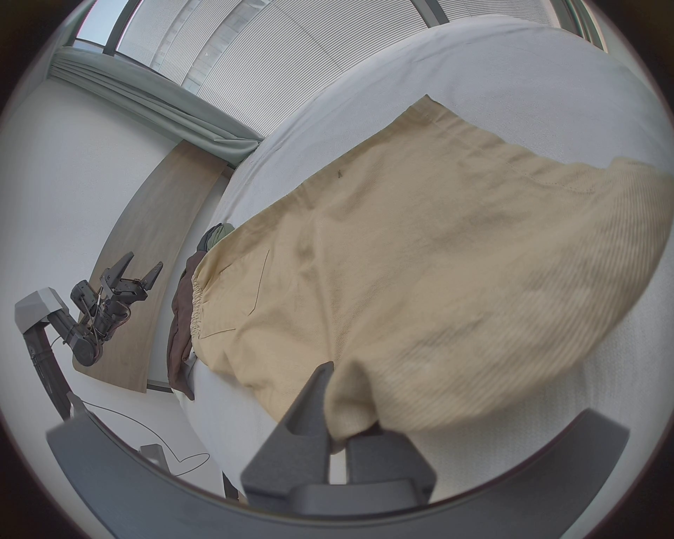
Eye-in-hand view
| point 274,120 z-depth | 0.95 m |
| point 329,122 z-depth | 0.33 m |
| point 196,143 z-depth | 0.85 m |
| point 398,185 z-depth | 0.14 m |
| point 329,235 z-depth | 0.15 m |
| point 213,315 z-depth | 0.22 m |
